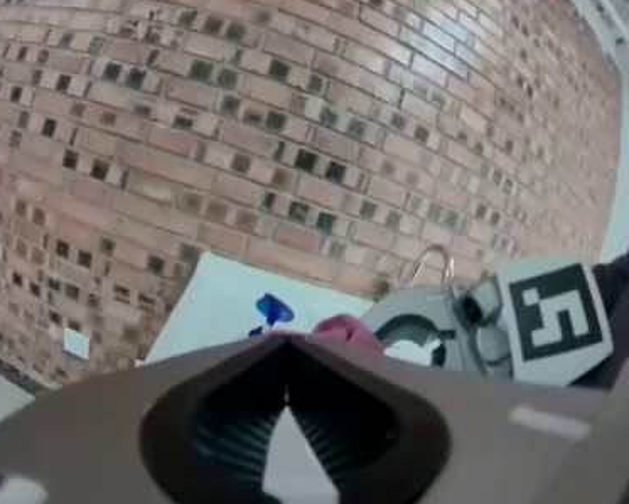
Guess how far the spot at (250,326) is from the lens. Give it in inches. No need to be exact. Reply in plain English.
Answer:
It's about 19 in away.
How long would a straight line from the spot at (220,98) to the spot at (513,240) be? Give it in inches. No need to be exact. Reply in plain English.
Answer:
My estimate is 40 in.
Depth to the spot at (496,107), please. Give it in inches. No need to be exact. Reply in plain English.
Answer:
26 in, roughly.
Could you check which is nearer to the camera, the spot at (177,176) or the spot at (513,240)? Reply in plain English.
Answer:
the spot at (177,176)
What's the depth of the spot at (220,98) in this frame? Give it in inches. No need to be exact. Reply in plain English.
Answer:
19 in or so.
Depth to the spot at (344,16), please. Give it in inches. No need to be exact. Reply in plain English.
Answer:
Estimated at 19 in.
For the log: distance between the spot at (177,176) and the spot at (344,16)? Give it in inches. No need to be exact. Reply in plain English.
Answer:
23 in
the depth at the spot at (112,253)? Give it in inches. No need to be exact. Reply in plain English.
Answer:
The spot at (112,253) sits about 21 in away.
